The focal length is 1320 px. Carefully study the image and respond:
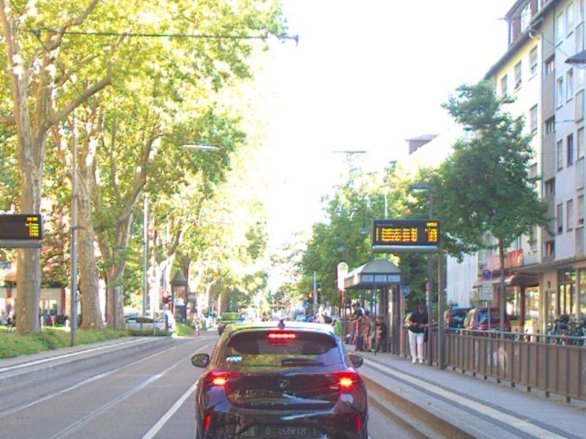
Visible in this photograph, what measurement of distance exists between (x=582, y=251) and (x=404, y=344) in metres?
17.1

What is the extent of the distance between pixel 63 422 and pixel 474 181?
3660 cm

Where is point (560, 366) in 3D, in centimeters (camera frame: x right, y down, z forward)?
(414, 218, 2037)

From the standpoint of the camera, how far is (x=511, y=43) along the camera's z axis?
2964 inches

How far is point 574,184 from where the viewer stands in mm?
57620

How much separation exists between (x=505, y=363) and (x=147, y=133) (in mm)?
45398

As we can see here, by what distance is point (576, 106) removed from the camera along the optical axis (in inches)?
2262

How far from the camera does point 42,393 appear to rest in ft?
84.1

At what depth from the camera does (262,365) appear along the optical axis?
39.9 feet

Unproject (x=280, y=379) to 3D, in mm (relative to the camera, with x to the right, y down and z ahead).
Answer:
(-110, 1405, 12075)

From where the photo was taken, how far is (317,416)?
1200cm

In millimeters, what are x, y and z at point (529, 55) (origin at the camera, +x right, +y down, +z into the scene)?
(12106, -7948, 68292)

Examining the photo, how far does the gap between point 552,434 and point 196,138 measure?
54322 mm

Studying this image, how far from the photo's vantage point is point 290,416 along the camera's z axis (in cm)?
1192

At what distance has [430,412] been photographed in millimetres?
17121

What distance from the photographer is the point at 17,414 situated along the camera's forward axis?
20.1 m
